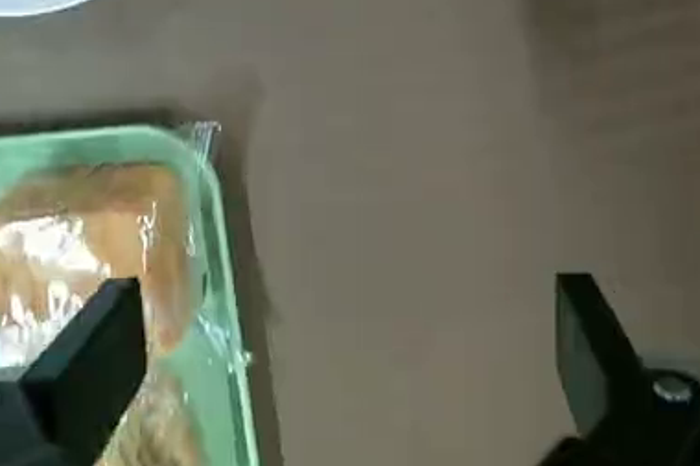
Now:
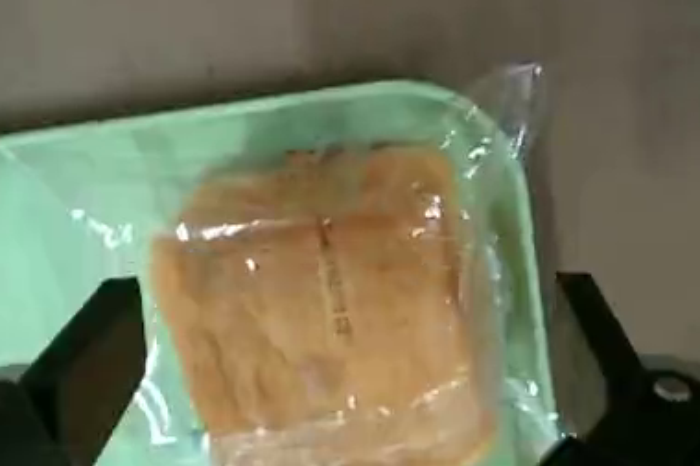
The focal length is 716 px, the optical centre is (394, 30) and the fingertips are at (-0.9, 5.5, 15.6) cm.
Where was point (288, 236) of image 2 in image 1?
[62, 215]
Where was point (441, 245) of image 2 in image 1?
[156, 223]
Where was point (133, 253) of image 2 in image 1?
out of view
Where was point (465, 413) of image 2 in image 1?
[159, 321]
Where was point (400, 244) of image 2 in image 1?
[130, 226]
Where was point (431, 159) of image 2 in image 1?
[162, 173]
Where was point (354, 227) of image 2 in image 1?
[105, 215]
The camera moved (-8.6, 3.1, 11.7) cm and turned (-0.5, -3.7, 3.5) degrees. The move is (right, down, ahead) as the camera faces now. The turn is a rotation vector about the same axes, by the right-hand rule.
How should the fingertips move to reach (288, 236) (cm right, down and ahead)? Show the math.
Match in image 1: (62, 215)
Lens distortion: small
With the camera's turn undone = (62, 215) rotated by (0.5, 3.7, -3.5) degrees = (129, 221)
Parallax in x = 129 - 288 = -159 px
Pixels from centre = 129 - 394 = -265 px
Depth = (focal length × move right - pixels from centre × move ahead) / parallax = (716 × (-8.6) - (-265) × 11.7) / (-159) = (-6157.6 - (-3100.5)) / (-159) = -3057.1 / (-159) = 19.2 cm
Right of the camera = (x - centre x) × depth / focal length = (288 - 394) × 19.2 / 716 = -2.8 cm
Down from the camera = (y - centre y) × depth / focal length = (236 - 30) × 19.2 / 716 = 5.5 cm
Offset = (right, down, depth) - fingertips = (-2.8, 5.5, 19.2) - (-0.9, 5.5, 15.6) = (-1.9, 0.0, 3.6) cm
Between the fingers? no
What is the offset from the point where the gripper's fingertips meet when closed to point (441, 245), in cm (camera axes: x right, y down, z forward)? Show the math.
Match in image 1: (156, 223)
Lens distortion: small
With the camera's turn undone = (156, 223) rotated by (0.5, 3.7, -3.5) degrees = (218, 225)
Parallax in x = 218 - 441 = -223 px
Pixels from centre = 218 - 394 = -176 px
Depth = (focal length × move right - pixels from centre × move ahead) / parallax = (716 × (-8.6) - (-176) × 11.7) / (-223) = (-6157.6 - (-2059.2)) / (-223) = -4098.4 / (-223) = 18.4 cm
Right of the camera = (x - centre x) × depth / focal length = (441 - 394) × 18.4 / 716 = 1.2 cm
Down from the camera = (y - centre y) × depth / focal length = (245 - 30) × 18.4 / 716 = 5.5 cm
Offset = (right, down, depth) - fingertips = (1.2, 5.5, 18.4) - (-0.9, 5.5, 15.6) = (2.1, 0.0, 2.8) cm
Between the fingers? no
